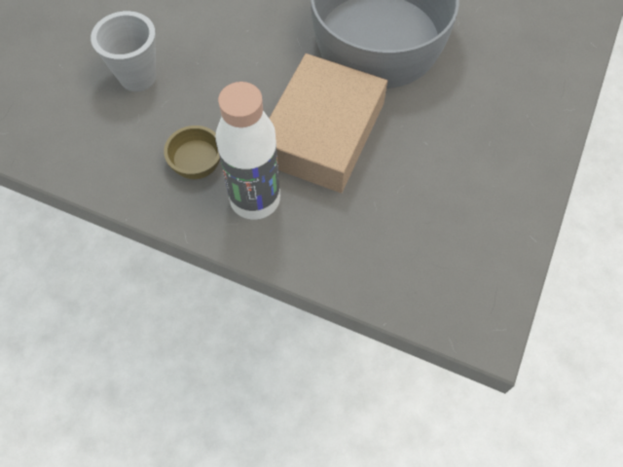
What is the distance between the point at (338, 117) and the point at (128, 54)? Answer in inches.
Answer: 7.6
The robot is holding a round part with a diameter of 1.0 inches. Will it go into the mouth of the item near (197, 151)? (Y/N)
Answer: Y
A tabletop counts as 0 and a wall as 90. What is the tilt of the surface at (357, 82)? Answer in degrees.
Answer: 0
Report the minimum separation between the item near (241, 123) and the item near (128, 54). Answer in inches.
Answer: 5.1
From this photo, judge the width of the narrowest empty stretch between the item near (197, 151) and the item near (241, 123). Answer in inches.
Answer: 0.8
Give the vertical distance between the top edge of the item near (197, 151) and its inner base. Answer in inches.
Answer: 0.6
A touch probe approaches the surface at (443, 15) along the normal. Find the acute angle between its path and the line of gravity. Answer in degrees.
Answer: 81
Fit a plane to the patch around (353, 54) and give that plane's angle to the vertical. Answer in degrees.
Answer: 2
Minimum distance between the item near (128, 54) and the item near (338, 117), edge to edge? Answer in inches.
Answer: 4.9
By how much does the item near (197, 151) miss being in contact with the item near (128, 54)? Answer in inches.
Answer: 2.6
